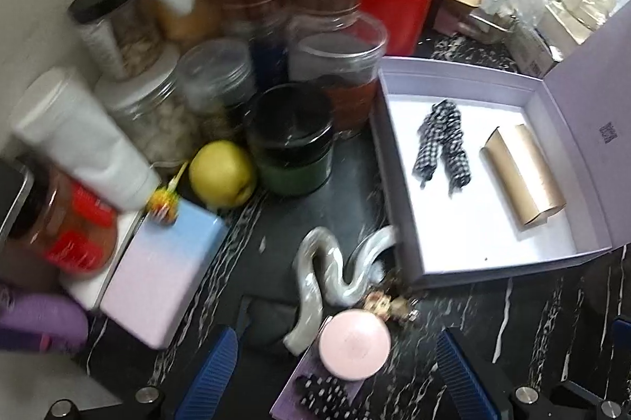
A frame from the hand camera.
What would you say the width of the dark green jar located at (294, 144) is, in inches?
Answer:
about 2.5 inches
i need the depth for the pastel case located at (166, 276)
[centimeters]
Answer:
about 22.8 centimeters
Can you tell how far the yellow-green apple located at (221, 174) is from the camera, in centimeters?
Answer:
about 23.9 centimeters
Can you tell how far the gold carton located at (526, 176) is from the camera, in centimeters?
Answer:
about 27.1 centimeters
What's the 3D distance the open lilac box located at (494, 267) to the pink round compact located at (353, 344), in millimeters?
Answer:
about 119 millimeters
